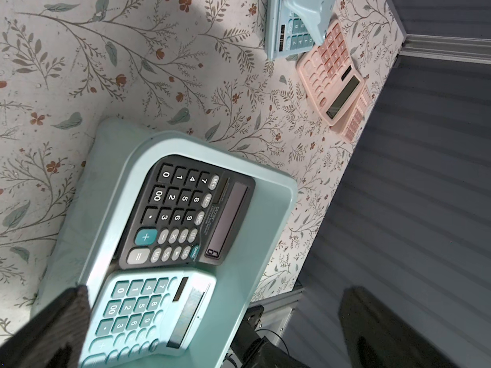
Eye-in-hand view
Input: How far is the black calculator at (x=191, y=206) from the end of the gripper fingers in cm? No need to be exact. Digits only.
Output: 20
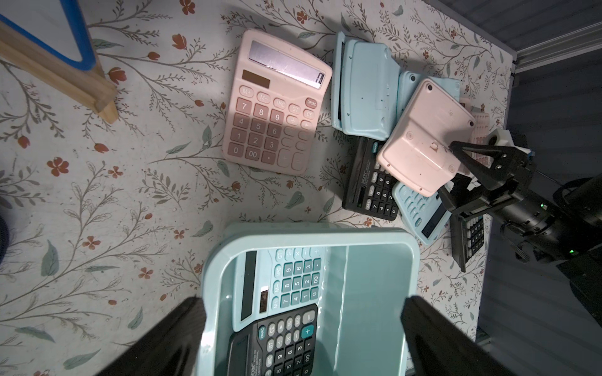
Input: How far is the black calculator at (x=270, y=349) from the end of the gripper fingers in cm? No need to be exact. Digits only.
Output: 25
